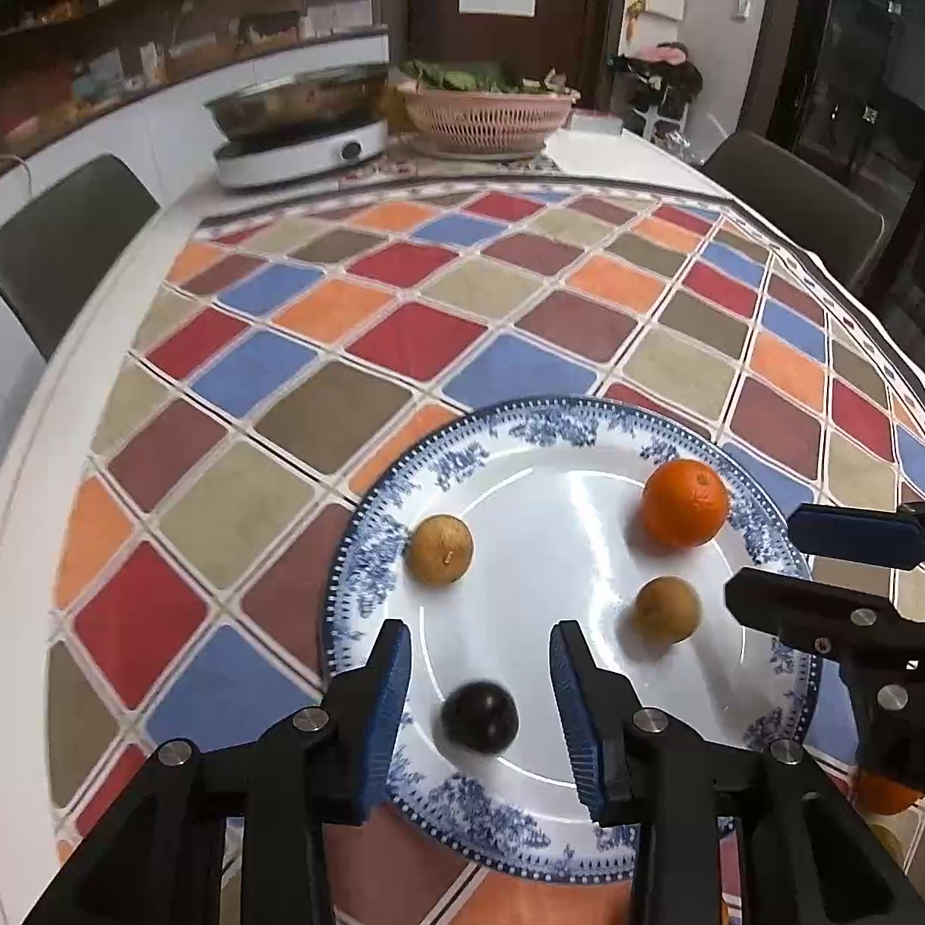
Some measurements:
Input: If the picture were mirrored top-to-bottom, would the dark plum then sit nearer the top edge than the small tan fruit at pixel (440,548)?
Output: yes
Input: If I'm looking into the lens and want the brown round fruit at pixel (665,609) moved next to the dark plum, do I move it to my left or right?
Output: right
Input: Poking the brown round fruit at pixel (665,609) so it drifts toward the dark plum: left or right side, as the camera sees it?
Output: right
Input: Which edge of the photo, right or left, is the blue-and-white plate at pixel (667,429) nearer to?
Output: right
